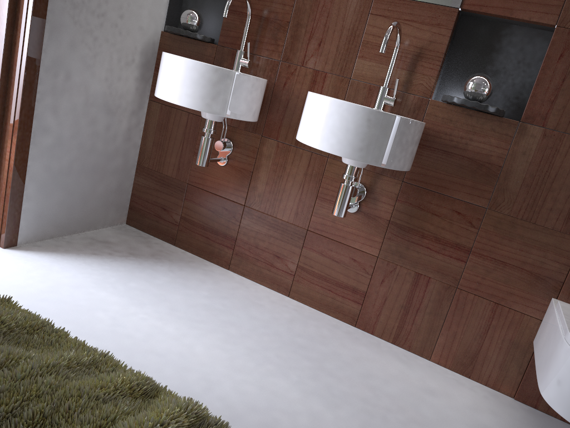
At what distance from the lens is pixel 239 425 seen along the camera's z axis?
1.30m

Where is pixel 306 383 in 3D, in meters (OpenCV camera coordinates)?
(0.07, 0.54, 1.57)

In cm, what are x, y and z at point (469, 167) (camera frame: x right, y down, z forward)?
(67, -17, 178)

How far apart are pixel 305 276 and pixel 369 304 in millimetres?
298

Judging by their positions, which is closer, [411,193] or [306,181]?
[411,193]

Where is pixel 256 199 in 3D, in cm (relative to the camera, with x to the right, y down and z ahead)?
(-12, -6, 217)

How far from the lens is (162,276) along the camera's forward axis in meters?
2.03

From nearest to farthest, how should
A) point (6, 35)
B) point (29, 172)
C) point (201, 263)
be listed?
point (6, 35)
point (29, 172)
point (201, 263)

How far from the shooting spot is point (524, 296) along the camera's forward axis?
69.2 inches

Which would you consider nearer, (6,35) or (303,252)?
(6,35)

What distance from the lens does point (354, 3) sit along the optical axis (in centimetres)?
188

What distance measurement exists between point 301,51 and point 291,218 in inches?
27.0

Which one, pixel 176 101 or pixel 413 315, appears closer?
pixel 176 101

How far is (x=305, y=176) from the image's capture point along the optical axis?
205cm

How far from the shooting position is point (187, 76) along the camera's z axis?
5.75 feet

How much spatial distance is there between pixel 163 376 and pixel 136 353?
132 mm

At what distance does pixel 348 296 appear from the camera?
6.69 feet

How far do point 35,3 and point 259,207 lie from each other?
1.12 metres

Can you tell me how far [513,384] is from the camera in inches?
71.2

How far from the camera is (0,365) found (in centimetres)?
53

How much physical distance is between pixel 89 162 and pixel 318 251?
41.9 inches

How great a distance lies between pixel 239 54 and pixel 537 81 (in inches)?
44.3

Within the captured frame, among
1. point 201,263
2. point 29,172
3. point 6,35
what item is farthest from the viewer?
point 201,263
